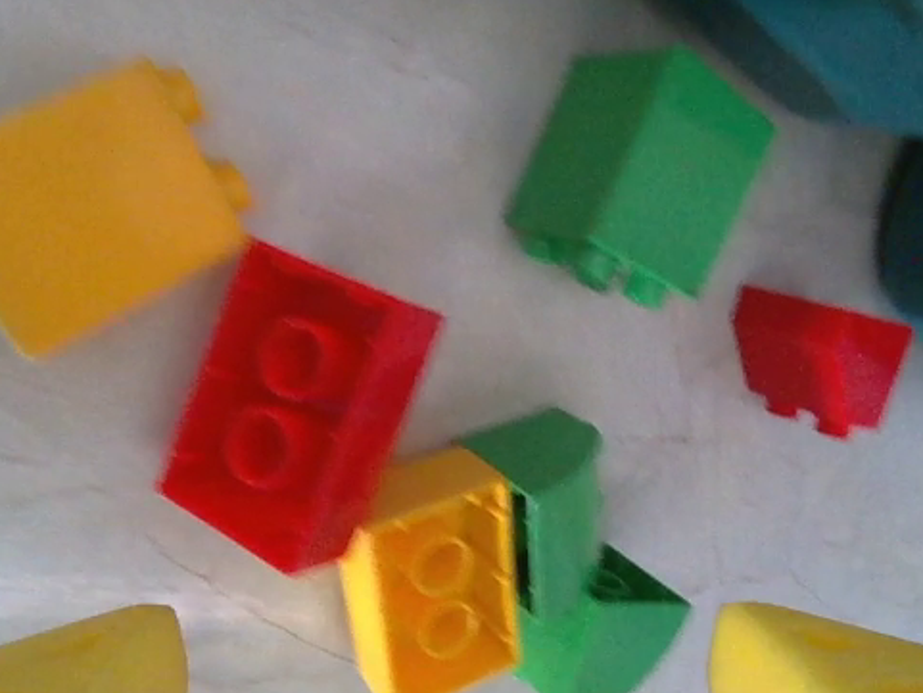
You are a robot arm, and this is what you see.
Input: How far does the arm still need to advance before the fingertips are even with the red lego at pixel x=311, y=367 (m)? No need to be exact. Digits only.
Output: 0.04
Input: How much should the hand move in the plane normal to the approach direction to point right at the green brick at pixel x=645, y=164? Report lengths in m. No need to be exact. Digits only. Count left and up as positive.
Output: (-0.04, 0.04)
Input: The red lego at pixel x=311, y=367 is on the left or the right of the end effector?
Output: left
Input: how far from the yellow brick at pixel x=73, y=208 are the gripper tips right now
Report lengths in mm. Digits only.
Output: 80
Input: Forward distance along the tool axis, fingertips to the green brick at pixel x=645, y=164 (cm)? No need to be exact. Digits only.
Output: 7
